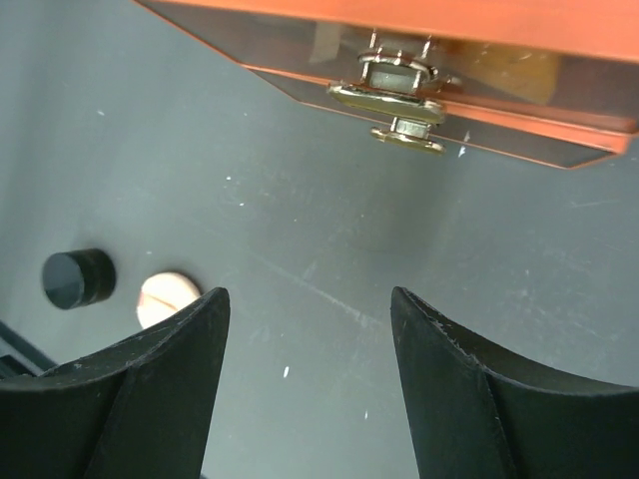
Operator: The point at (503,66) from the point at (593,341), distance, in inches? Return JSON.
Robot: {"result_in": 7.1}
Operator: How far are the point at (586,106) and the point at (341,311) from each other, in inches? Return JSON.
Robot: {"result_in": 7.0}
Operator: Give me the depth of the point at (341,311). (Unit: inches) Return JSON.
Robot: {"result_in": 10.2}
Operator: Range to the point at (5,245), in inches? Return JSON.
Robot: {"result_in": 14.3}
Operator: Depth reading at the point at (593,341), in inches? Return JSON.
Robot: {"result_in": 8.4}
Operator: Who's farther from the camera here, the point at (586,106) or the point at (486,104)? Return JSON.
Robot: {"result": "point at (486,104)"}
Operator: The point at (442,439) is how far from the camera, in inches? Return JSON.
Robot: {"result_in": 3.6}
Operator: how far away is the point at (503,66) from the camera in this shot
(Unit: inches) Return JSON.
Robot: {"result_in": 4.1}
